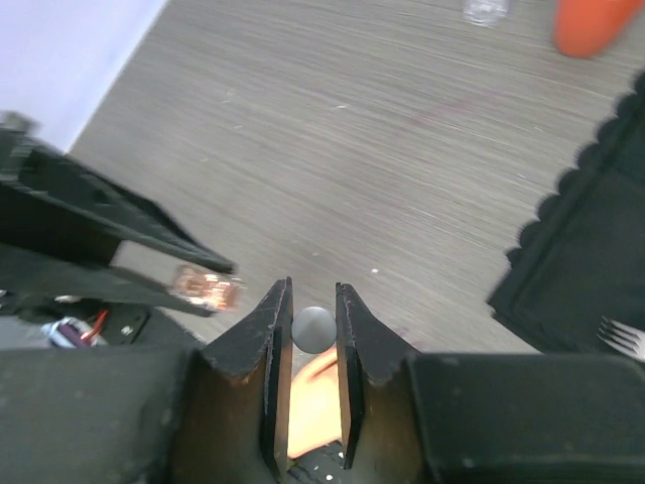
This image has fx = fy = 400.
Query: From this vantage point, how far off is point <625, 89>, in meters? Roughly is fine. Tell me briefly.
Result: Point <625, 89> has a depth from the camera of 0.45 m.
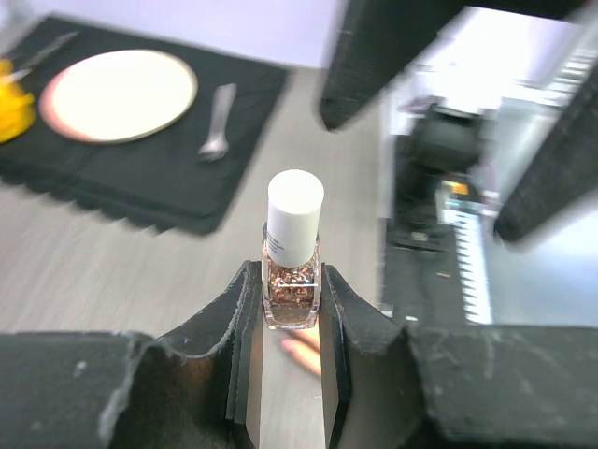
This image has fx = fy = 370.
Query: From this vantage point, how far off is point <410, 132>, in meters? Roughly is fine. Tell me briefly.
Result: Point <410, 132> has a depth from the camera of 0.42 m.
